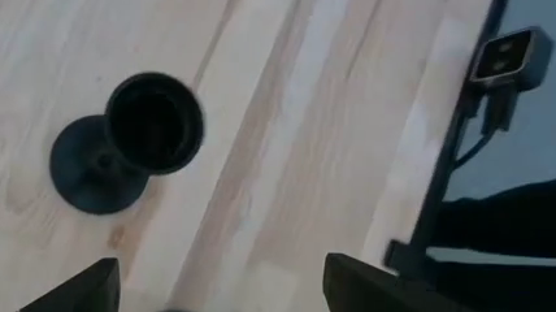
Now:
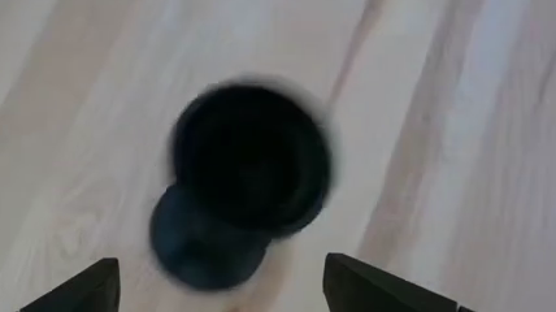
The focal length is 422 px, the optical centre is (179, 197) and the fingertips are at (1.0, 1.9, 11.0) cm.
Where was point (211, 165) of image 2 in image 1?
[127, 125]
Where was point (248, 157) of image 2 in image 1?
[151, 120]
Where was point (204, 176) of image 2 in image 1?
[122, 129]
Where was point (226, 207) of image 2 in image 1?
[136, 153]
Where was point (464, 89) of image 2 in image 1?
[300, 64]
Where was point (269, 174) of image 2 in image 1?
[164, 132]
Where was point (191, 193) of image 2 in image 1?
[112, 142]
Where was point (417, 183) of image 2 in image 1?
[261, 135]
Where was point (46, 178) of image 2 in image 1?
out of view
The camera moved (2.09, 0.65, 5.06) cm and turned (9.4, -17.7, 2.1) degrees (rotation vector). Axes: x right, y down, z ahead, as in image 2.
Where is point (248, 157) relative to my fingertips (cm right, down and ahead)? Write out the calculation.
Match in image 1: (151, 120)
Lens distortion: small
With the camera's turn undone = (151, 120) rotated by (-9.4, 17.7, -2.1) degrees = (282, 188)
Disparity in x = 282 − 248 = 34 px
Pixels from centre = 282 − 179 = 103 px
Depth = (focal length × move right − pixels from centre × move ahead) / disparity = (422 × 2.09 − 103 × 5.06) / 34 = (881.98 − 521.18) / 34 = 360.8 / 34 = 10.6 cm
Right of the camera = (x − centre x) × depth / focal length = (248 − 179) × 10.6 / 422 = 1.7 cm
Down from the camera = (y − centre y) × depth / focal length = (157 − 197) × 10.6 / 422 = -1.0 cm
From the fingertips = (right, down, depth) − fingertips = (1.7, -1.0, 10.6) − (1.0, 1.9, 11.0) = (0.7, -2.9, -0.4) cm
Between the fingers? no
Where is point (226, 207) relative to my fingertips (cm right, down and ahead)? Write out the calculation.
Match in image 1: (136, 153)
Lens distortion: small
With the camera's turn undone = (136, 153) rotated by (-9.4, 17.7, -2.1) degrees = (268, 222)
Disparity in x = 268 − 226 = 42 px
Pixels from centre = 268 − 179 = 89 px
Depth = (focal length × move right − pixels from centre × move ahead) / disparity = (422 × 2.09 − 89 × 5.06) / 42 = (881.98 − 450.34) / 42 = 431.64 / 42 = 10.3 cm
Right of the camera = (x − centre x) × depth / focal length = (226 − 179) × 10.3 / 422 = 1.1 cm
Down from the camera = (y − centre y) × depth / focal length = (207 − 197) × 10.3 / 422 = 0.2 cm
From the fingertips = (right, down, depth) − fingertips = (1.1, 0.2, 10.3) − (1.0, 1.9, 11.0) = (0.1, -1.7, -0.7) cm
Between the fingers? maybe
